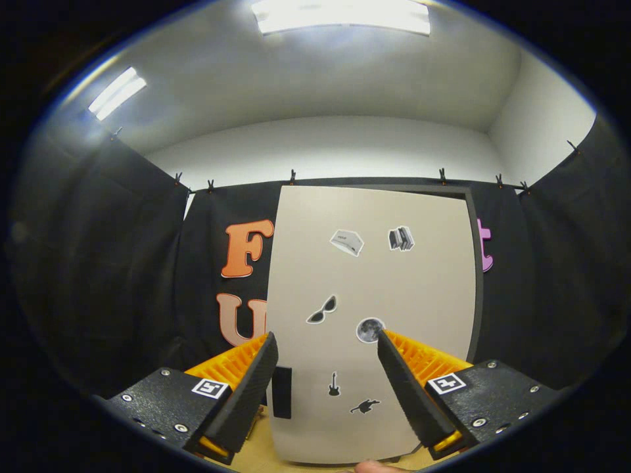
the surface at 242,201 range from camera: 43.9 inches
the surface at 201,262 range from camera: 39.7 inches
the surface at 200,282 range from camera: 38.3 inches
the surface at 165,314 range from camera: 33.3 inches
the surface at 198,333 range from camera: 34.9 inches
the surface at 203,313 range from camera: 36.3 inches
